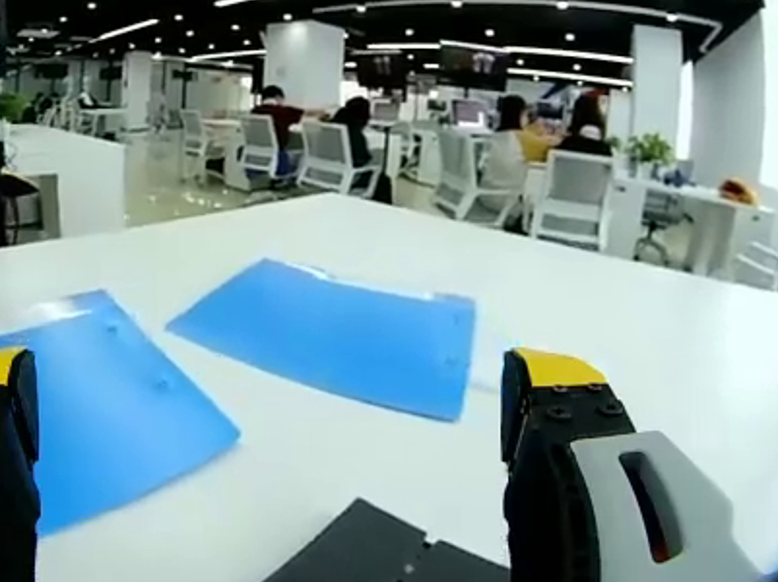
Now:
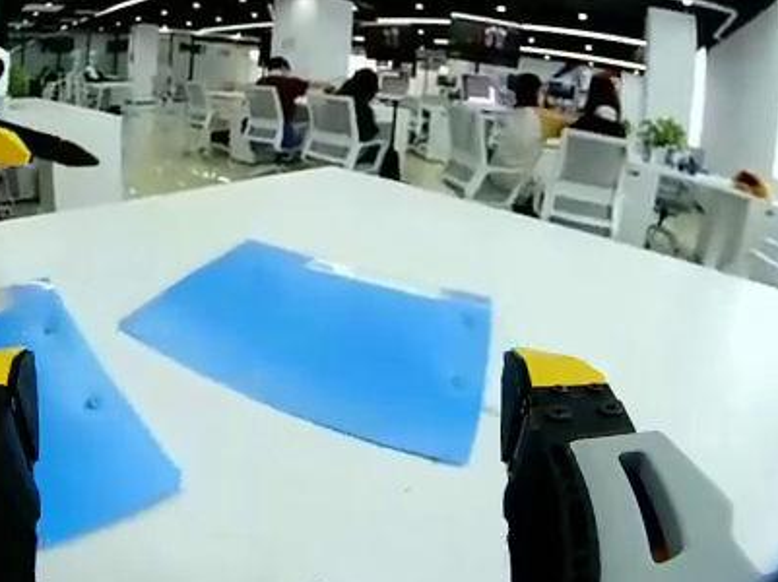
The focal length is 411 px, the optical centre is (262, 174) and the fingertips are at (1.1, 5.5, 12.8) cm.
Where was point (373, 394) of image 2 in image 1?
[381, 372]
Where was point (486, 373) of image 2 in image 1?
[471, 355]
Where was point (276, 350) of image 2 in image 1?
[300, 342]
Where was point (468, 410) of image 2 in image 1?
[458, 382]
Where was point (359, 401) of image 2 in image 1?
[371, 378]
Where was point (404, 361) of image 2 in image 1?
[405, 348]
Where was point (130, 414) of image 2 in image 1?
[195, 390]
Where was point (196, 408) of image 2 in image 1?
[242, 386]
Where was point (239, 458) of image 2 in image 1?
[282, 420]
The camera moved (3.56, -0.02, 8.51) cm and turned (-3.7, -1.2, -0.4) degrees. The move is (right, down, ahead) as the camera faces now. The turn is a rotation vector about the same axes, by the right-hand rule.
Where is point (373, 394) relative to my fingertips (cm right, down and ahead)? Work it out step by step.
Same point in image 1: (381, 372)
Lens distortion: noticeable, but triangulation still works here
With the camera's turn undone = (381, 372) rotated by (3.7, 1.2, 0.4) degrees = (386, 342)
Parallax in y = 342 - 394 = -52 px
Pixels from centre = 342 - 174 = 168 px
Depth = (focal length * move down - pixels from centre * move ahead) / parallax = (411 * (-0.02) - 168 * 8.51) / (-52) = (-8.22 - 1429.68) / (-52) = -1437.9 / (-52) = 27.7 cm
Right of the camera ≈ 8.6 cm
Down from the camera ≈ 17.1 cm
Offset = (right, down, depth) - fingertips = (8.6, 17.1, 27.7) - (1.1, 5.5, 12.8) = (7.5, 11.6, 14.9) cm
Is that point where the fingertips would close? no
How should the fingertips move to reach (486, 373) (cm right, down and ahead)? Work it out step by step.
Same point in image 1: (471, 355)
Lens distortion: noticeable, but triangulation still works here
With the camera's turn undone = (471, 355) rotated by (3.7, 1.2, 0.4) degrees = (475, 327)
Parallax in y = 327 - 373 = -46 px
Pixels from centre = 327 - 174 = 153 px
Depth = (focal length * move down - pixels from centre * move ahead) / parallax = (411 * (-0.02) - 153 * 8.51) / (-46) = (-8.22 - 1302.03) / (-46) = -1310.25 / (-46) = 28.5 cm
Right of the camera ≈ 19.2 cm
Down from the camera ≈ 17.2 cm
Offset = (right, down, depth) - fingertips = (19.2, 17.2, 28.5) - (1.1, 5.5, 12.8) = (18.1, 11.7, 15.7) cm
Is that point where the fingertips would close? no
